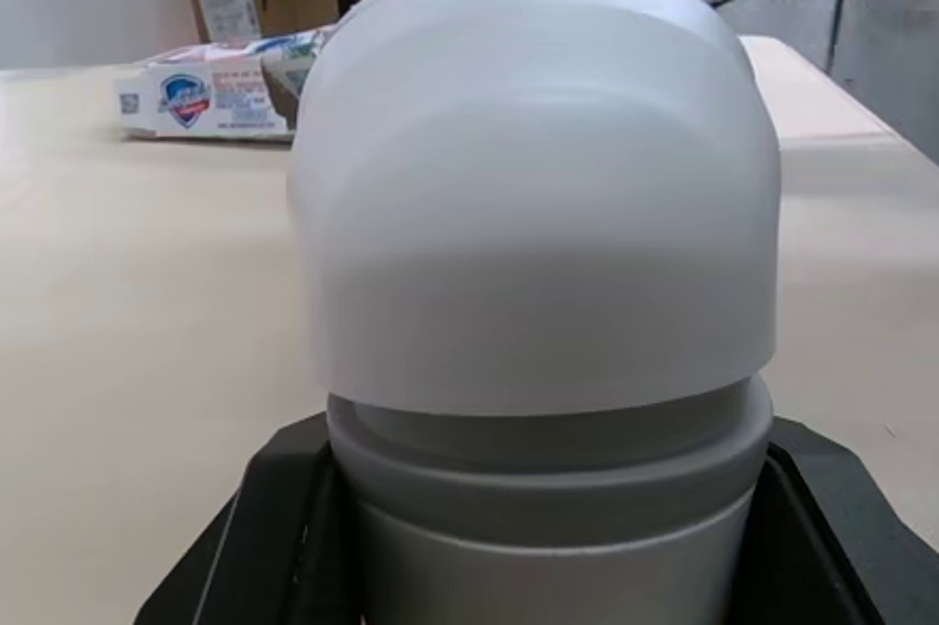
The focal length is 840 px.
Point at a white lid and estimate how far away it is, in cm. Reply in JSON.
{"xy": [536, 178], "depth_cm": 6.2}
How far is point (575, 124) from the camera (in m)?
0.062
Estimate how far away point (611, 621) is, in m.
0.073
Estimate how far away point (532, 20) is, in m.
0.068
